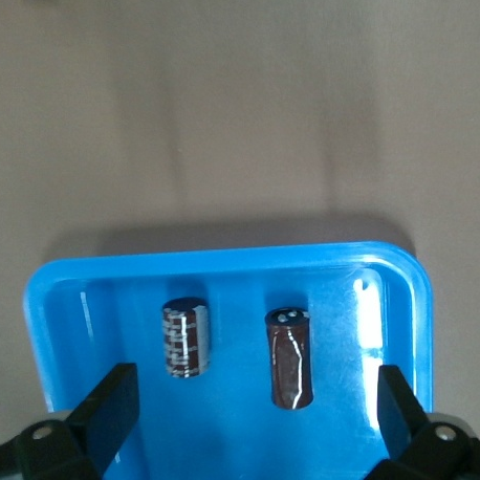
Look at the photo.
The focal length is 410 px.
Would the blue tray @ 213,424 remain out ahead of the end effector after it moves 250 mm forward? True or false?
false
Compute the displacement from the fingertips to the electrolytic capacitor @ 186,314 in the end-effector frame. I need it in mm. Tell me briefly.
Go 52 mm left, 2 mm up and 95 mm forward.
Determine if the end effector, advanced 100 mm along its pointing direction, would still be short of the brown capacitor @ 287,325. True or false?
false
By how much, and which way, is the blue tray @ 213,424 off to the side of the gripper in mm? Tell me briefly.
That's 43 mm left.
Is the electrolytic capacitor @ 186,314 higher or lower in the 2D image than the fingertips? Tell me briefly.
The electrolytic capacitor @ 186,314 is higher in the 2D image.
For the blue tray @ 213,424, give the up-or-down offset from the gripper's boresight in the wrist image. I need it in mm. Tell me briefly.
Target offset 96 mm down.
